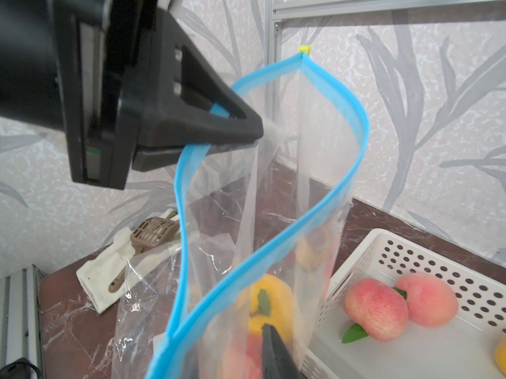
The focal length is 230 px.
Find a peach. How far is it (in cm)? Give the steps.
Pixel: (374, 305)
Edge pixels: (361, 325), (394, 290)
Apparent size = √((394 − 361)² + (325 − 290)²) = 48 px
Actual size ≈ 6.5 cm
Distance = focal length × actual size ÷ apparent size = 230 × 6.5 ÷ 48 = 31.1 cm
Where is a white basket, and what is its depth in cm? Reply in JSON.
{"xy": [435, 366], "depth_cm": 30.7}
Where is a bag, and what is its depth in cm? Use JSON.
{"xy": [191, 372], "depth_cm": 7.2}
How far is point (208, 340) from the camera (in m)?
0.068
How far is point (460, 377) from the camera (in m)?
0.297
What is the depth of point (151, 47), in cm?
10.0
